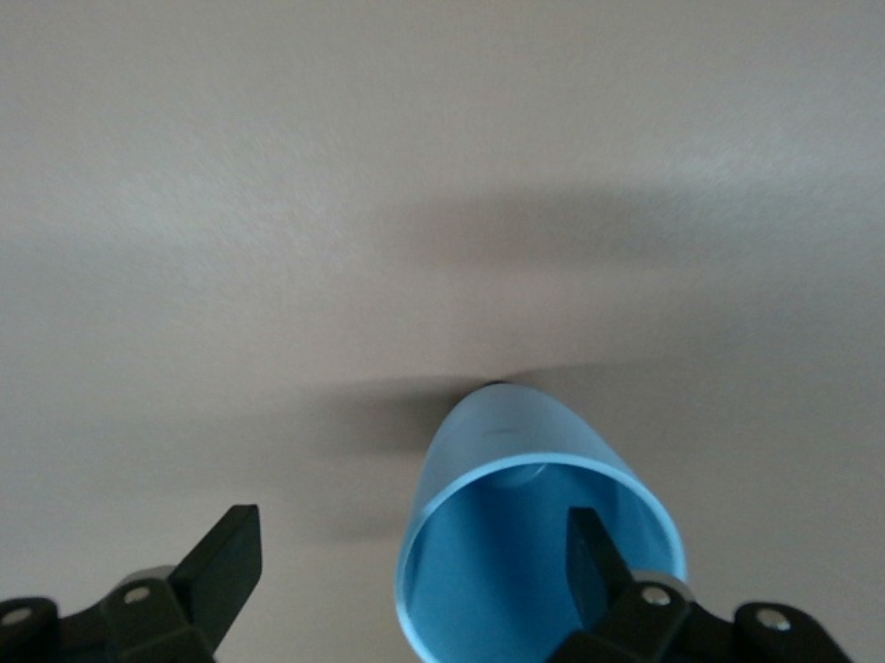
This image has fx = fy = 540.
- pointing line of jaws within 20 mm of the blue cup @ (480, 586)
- No.
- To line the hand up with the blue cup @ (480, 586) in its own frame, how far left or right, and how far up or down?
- Right: 22 mm, down: 23 mm.
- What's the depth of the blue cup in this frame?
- ~180 mm.
